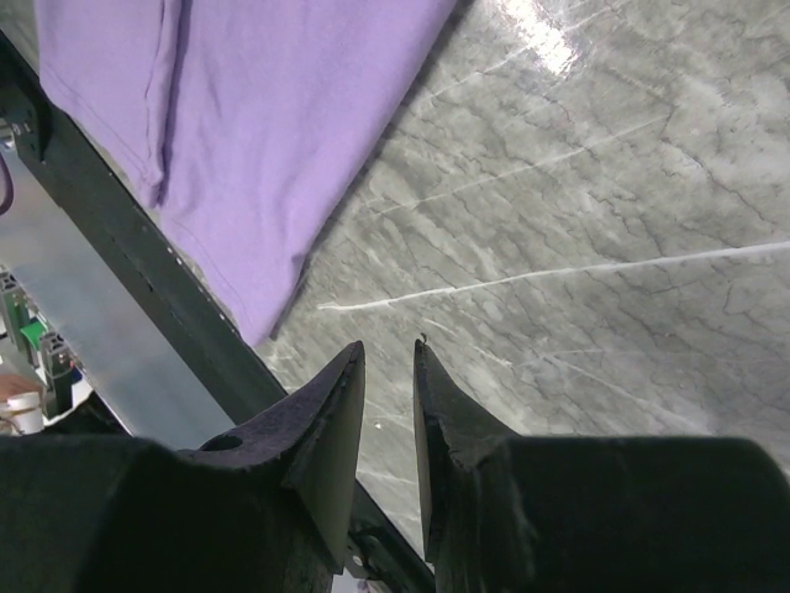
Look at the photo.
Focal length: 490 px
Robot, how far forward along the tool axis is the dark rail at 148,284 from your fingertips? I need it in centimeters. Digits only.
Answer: 18.4
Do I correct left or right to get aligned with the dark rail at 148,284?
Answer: left
